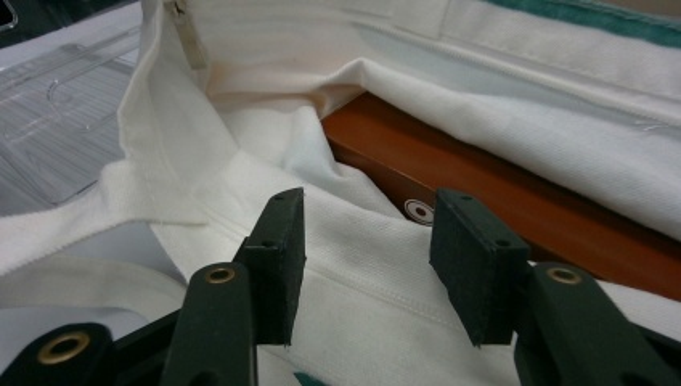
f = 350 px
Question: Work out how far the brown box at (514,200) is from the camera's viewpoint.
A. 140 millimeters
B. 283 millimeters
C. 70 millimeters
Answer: A. 140 millimeters

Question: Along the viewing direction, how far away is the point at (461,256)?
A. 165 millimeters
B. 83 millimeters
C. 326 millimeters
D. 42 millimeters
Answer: B. 83 millimeters

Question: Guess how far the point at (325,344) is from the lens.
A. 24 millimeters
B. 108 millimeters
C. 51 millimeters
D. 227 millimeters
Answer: B. 108 millimeters

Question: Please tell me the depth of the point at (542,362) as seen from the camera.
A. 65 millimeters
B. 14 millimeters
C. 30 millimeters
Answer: A. 65 millimeters

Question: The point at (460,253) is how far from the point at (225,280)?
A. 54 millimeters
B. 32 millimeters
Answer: A. 54 millimeters

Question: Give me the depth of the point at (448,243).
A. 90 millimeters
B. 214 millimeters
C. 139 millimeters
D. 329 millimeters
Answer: A. 90 millimeters

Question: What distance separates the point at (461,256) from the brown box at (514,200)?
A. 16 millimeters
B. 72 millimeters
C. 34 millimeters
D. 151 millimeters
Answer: B. 72 millimeters

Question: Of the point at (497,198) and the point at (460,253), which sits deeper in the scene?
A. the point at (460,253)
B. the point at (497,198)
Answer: B. the point at (497,198)

